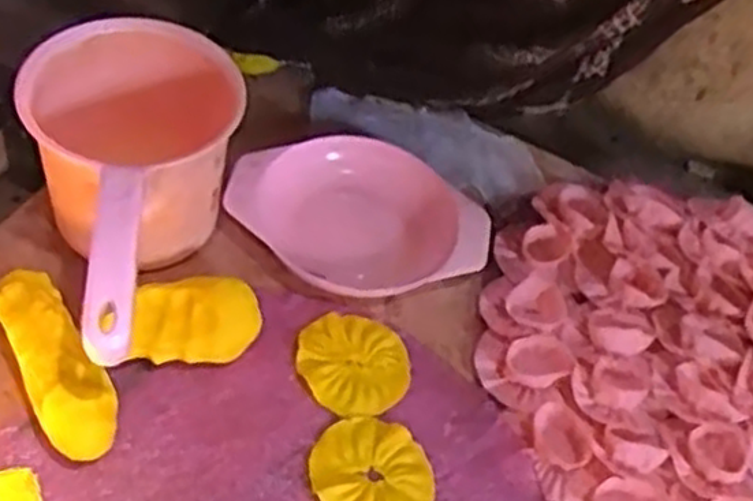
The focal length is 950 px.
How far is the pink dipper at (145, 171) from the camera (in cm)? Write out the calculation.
Endpoints: (116, 18), (116, 366)
True size ≈ 22.6 cm
Apparent size = 366 - 18 = 348 px
Distance = focal length * true size / apparent size = 950 * 22.6 / 348 = 61.7 cm
